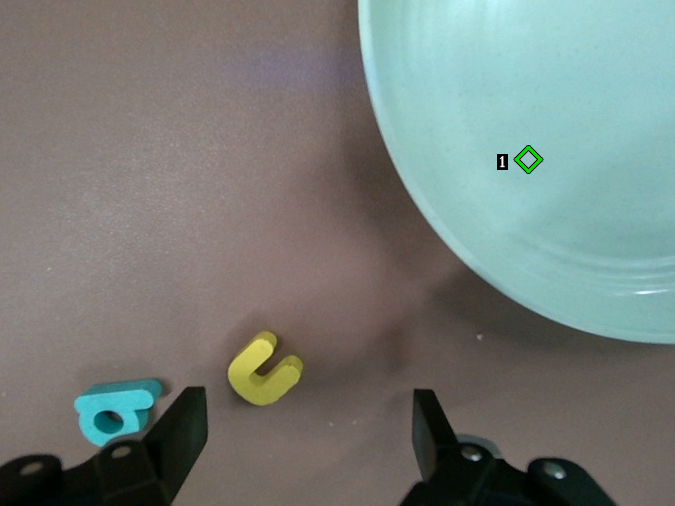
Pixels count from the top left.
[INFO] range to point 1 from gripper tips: 0.121 m
